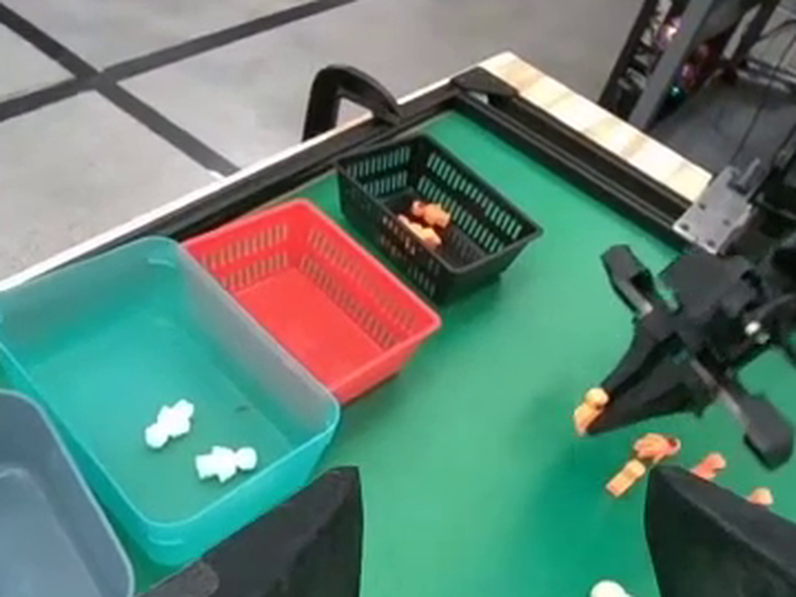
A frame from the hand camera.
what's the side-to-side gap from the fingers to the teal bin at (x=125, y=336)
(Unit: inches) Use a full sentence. The side-to-side move that centers the gripper on the teal bin at (x=125, y=336) is 9 in left.
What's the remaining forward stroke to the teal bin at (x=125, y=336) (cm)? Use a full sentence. Only counting the approach direction, the teal bin at (x=125, y=336) is forward of the fingertip plane by 37 cm.
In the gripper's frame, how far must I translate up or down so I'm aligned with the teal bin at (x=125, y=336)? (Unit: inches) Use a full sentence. The gripper's vertical error to the teal bin at (x=125, y=336), expressed in its own frame, is 3 in down.
